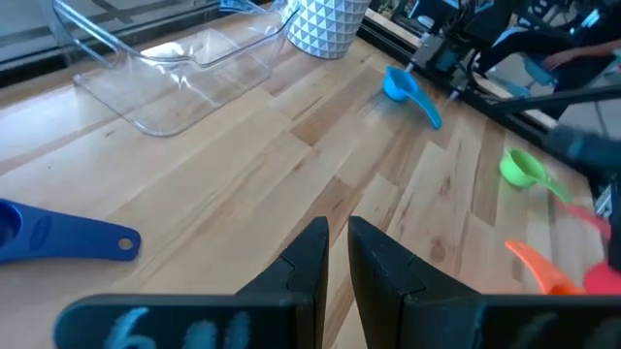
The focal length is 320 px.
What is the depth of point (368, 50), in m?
0.656
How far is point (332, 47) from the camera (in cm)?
55.5
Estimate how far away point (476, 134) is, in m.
0.585
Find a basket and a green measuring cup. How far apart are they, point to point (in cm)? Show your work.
Basket: at (165, 96), depth ≈ 38.3 cm
Green measuring cup: at (525, 173), depth ≈ 52.0 cm
Gap across the image ≈ 54.3 cm
Depth gap = 52.0 - 38.3 = 13.7 cm
Distance = √(gap across the image² + depth gap²) = √(54.3² + 13.7²) = 56.0 cm
